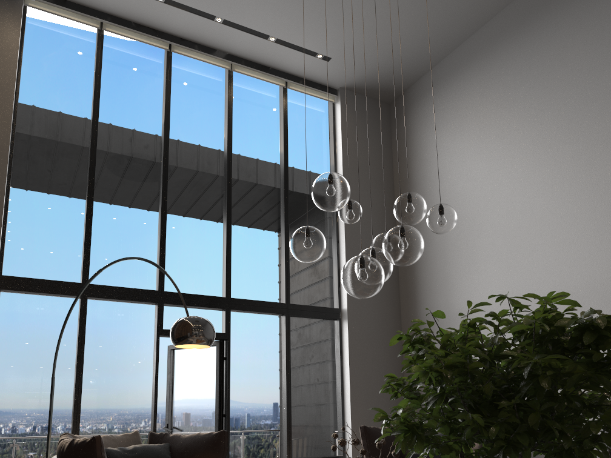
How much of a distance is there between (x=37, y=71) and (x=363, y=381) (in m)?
5.61

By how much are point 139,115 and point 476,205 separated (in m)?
4.45

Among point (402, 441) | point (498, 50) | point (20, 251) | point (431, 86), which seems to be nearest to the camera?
point (402, 441)

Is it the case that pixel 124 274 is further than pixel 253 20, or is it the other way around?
pixel 253 20

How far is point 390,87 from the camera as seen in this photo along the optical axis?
8.63 meters

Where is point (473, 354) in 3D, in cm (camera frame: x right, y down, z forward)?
(17, 13, 52)

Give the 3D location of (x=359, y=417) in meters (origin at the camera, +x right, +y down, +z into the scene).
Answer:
(0.74, 2.55, 6.93)

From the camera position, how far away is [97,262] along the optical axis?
6.21 m

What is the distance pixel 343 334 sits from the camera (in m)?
7.35

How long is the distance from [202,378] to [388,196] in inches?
157

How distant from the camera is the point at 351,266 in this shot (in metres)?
2.81

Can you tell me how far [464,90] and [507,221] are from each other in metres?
2.09

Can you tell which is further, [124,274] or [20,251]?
[124,274]

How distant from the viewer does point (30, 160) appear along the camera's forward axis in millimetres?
6238

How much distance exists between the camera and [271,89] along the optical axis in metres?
8.28

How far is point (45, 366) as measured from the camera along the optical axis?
5568 mm

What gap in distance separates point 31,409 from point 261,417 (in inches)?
105

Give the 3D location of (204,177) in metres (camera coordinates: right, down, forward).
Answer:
(-1.34, -0.66, 7.26)

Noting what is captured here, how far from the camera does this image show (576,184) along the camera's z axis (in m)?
5.71

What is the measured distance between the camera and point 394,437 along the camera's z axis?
584cm

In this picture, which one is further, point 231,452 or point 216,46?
point 216,46

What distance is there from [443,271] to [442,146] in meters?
1.77

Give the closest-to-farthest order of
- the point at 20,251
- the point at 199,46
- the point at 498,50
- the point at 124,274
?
1. the point at 20,251
2. the point at 124,274
3. the point at 498,50
4. the point at 199,46
